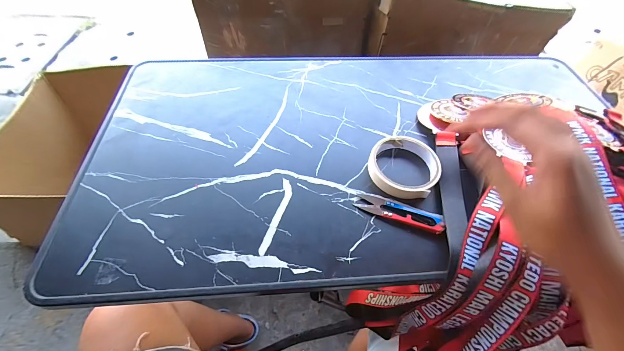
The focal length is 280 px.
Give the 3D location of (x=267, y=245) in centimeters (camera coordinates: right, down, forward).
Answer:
(-4.8, 7.6, 30.1)

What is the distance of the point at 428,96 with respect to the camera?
0.459 m

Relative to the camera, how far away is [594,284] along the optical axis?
183 mm

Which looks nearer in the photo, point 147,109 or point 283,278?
point 283,278

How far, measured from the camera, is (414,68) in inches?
19.88

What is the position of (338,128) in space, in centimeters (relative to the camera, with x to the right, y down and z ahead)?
(3.9, -6.8, 40.7)

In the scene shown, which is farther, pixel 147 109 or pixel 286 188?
pixel 147 109

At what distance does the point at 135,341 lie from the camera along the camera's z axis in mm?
427

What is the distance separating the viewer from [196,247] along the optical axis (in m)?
0.298

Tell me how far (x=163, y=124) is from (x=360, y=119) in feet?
0.938

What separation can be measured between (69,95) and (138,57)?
3.340 feet

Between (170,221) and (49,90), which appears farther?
(49,90)

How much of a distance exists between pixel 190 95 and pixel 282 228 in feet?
0.906

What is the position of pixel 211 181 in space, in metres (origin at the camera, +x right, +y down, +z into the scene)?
(-0.124, 0.008, 0.344)

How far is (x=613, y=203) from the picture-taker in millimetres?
312

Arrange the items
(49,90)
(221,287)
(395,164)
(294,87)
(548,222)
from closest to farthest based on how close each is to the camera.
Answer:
(548,222) < (221,287) < (395,164) < (294,87) < (49,90)

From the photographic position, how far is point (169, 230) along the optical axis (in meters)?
0.309

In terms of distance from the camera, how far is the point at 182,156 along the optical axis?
36.6 cm

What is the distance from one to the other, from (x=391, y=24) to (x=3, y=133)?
0.934 metres

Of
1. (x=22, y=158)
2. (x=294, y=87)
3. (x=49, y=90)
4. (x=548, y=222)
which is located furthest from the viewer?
(x=49, y=90)

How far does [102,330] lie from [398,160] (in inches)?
20.68

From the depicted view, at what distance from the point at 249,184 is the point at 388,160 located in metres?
0.187

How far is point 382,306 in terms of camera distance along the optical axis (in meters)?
0.361
